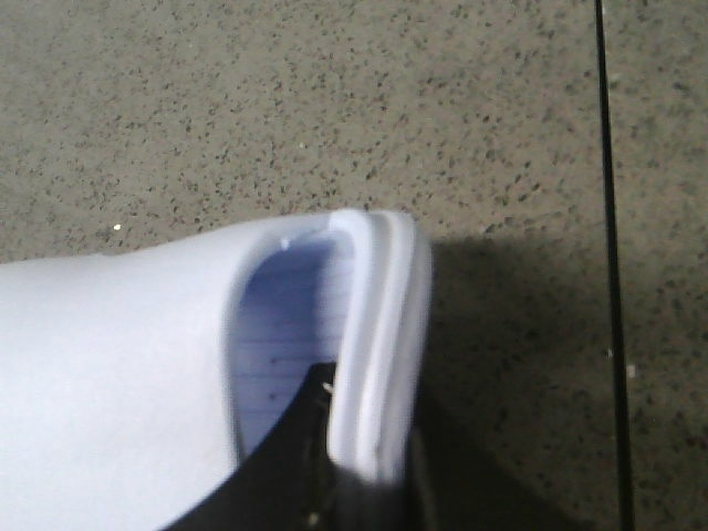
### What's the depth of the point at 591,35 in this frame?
17.1cm from the camera.

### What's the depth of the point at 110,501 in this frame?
15.5cm from the camera.

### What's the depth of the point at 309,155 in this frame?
21.1cm from the camera.

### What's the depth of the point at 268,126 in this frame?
22.9cm from the camera.

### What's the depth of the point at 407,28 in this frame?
21.1cm from the camera.

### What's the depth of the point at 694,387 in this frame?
12.5cm from the camera.

